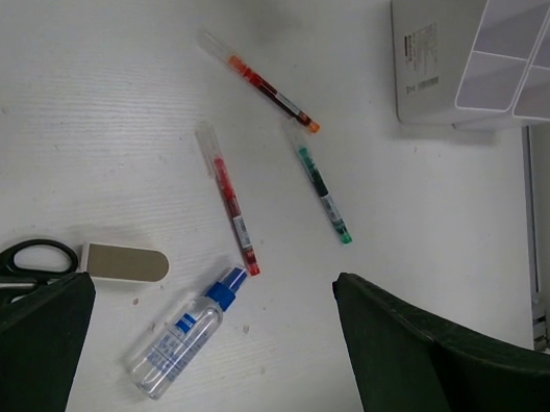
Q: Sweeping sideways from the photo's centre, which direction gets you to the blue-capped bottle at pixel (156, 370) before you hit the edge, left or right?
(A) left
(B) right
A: A
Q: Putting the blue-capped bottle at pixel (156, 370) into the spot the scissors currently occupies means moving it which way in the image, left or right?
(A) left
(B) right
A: A
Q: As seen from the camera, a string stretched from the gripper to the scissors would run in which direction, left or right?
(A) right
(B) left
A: B
